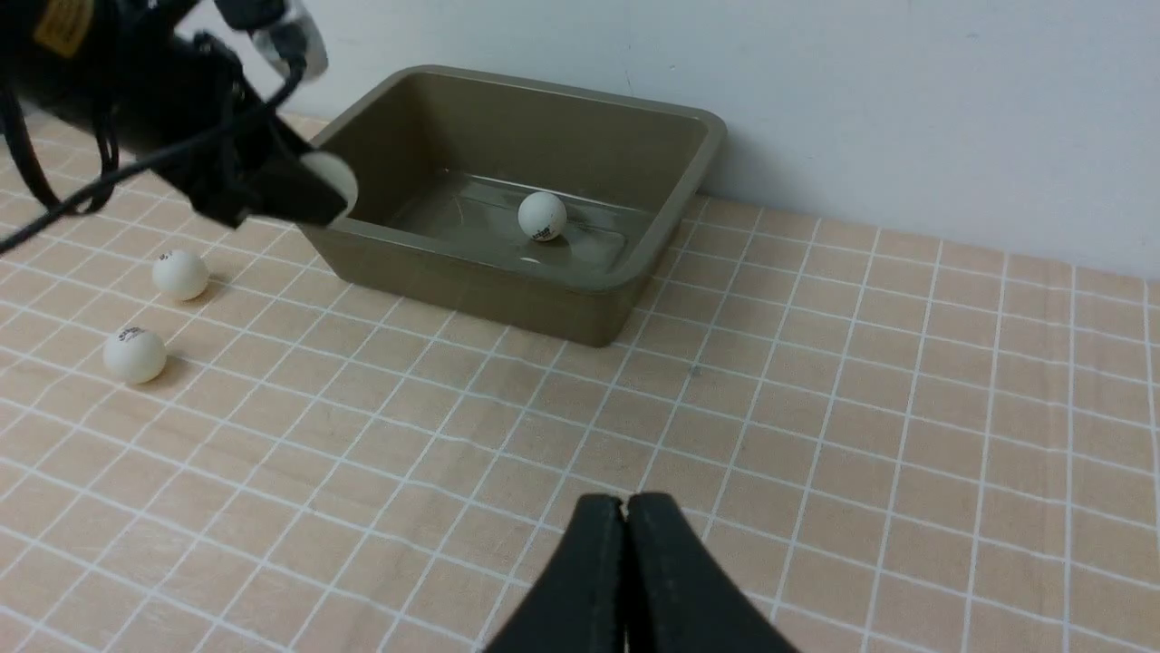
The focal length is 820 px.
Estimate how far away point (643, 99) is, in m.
0.663
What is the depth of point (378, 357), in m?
0.602
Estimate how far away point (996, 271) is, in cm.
63.1
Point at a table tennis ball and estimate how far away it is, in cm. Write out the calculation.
Location: (541, 214)
Opposite edges: (541, 191), (541, 240)
Span in pixels = 240 − 191 = 49 px
True span ≈ 3.9 cm
Depth = focal length × true span ÷ span in pixels = 820 × 3.9 ÷ 49 = 65.3 cm
